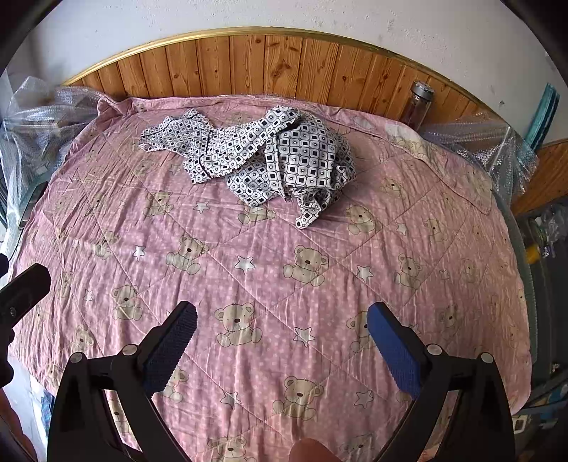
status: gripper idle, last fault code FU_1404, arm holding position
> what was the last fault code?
FU_1404
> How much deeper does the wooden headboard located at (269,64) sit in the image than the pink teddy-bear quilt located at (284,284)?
0.135 m.
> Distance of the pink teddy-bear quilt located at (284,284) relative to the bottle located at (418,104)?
0.568 m.
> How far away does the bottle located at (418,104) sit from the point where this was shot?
0.412 m.
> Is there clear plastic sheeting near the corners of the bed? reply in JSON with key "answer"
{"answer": "yes"}
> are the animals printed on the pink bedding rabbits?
No, the animals printed on the pink bedding are teddy bears.
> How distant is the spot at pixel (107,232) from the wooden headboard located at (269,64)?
0.535 m.
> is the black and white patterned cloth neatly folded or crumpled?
It's crumpled in a loose heap.
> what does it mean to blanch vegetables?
Boil briefly, then chill in ice water
